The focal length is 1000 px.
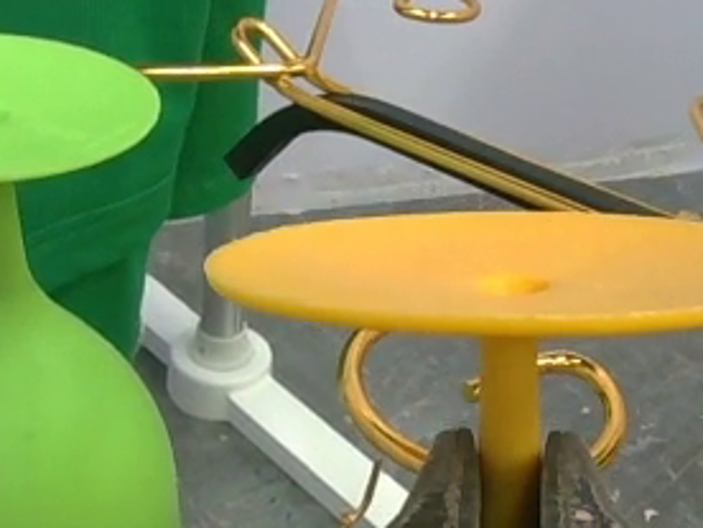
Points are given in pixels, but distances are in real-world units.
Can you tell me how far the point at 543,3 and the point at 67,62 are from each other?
57.1 cm

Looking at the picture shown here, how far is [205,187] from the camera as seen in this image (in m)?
0.417

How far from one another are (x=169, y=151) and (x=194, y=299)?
0.291 meters

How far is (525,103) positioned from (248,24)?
538mm

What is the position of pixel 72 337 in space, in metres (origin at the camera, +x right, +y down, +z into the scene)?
(-0.073, 0.020, 0.282)

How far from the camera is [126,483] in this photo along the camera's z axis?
0.943 feet

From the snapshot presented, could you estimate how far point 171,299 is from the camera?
0.633 meters

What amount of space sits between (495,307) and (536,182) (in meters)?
0.171

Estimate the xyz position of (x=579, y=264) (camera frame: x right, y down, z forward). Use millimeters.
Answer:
(29, 0, 123)

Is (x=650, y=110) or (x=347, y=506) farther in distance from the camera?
(x=650, y=110)

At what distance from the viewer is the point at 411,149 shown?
0.288 meters

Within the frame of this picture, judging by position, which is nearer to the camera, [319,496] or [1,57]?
[1,57]

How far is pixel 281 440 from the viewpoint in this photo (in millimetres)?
545

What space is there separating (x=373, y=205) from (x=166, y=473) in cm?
50.4

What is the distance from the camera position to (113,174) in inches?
15.17

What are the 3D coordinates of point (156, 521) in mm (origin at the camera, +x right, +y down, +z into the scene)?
(-56, 76, 302)

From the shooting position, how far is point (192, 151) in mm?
401

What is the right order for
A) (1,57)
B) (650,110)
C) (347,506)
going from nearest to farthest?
(1,57) < (347,506) < (650,110)

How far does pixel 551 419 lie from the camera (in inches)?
23.92

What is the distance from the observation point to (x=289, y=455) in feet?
1.781

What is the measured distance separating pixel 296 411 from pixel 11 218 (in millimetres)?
325

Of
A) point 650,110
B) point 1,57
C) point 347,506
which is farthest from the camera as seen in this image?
point 650,110
